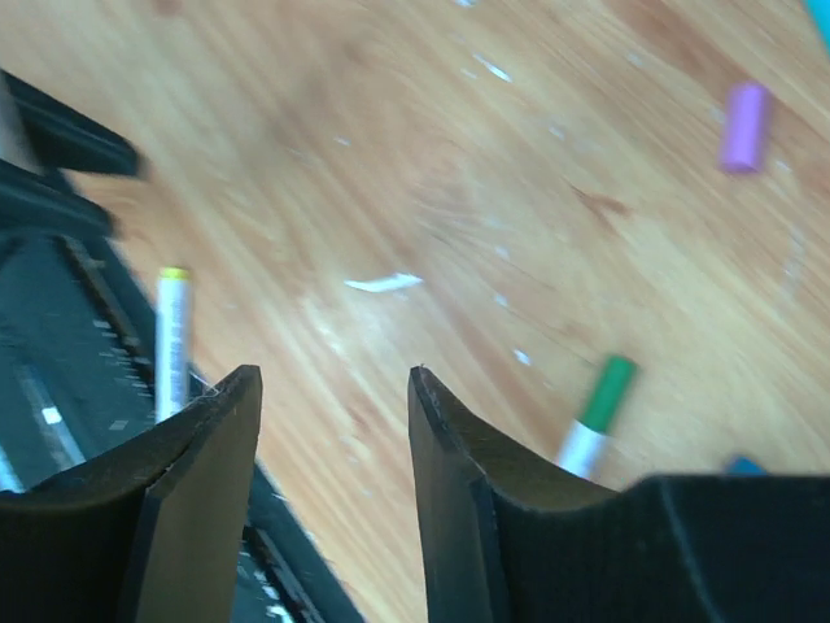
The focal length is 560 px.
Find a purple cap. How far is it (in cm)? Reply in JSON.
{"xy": [745, 117], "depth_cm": 20.2}
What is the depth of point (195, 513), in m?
0.088
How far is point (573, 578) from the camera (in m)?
0.046
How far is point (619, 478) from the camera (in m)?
0.225
